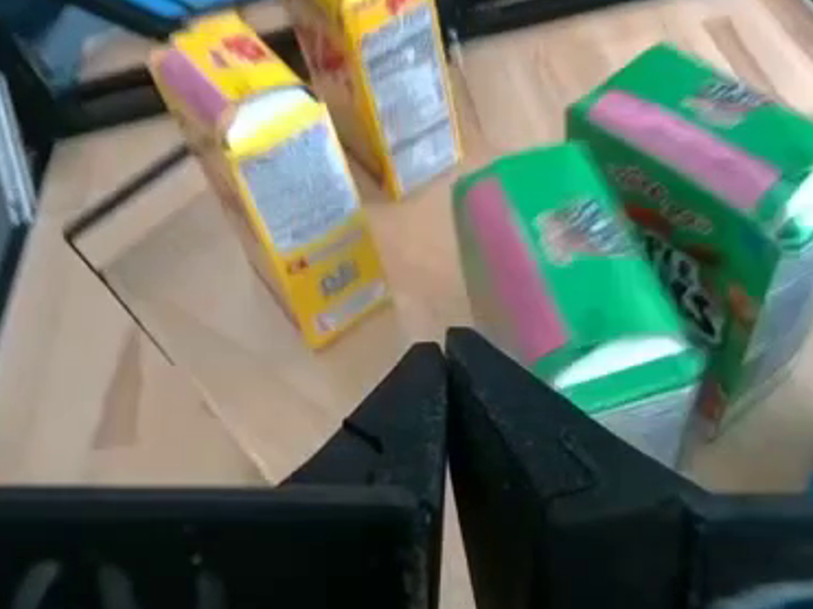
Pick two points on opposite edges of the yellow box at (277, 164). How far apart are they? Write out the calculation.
Real size ≈ 14.0 cm
Edge pixels: (199, 20), (359, 316)
Apparent size = √((359 − 199)² + (316 − 20)²) = 336 px
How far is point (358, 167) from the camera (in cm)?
38.6
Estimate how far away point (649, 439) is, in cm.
16.7
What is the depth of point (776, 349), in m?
0.22
